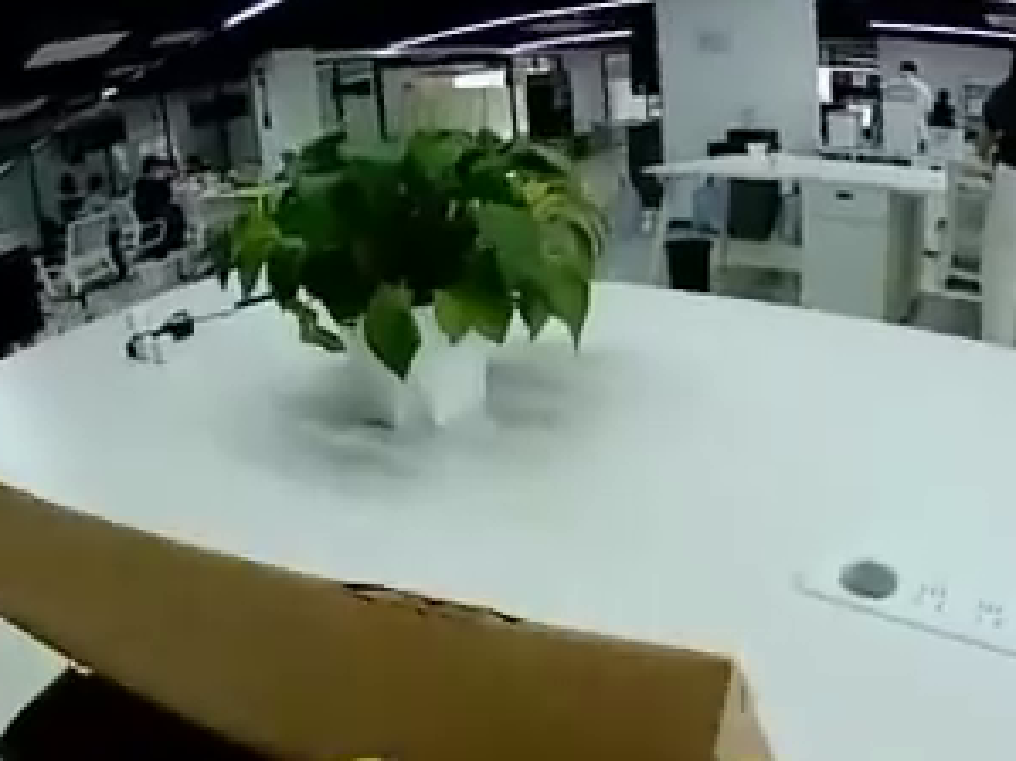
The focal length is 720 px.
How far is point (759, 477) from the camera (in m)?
0.57
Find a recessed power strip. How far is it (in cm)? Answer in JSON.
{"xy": [997, 620], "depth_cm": 38.4}
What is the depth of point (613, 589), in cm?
45.7
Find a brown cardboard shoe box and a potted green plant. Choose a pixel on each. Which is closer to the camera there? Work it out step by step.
Brown cardboard shoe box: pixel (552, 749), depth: about 11.4 cm
Potted green plant: pixel (406, 249), depth: about 57.7 cm
Comparison: 11.4 < 57.7
Answer: brown cardboard shoe box
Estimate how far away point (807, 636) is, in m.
0.40
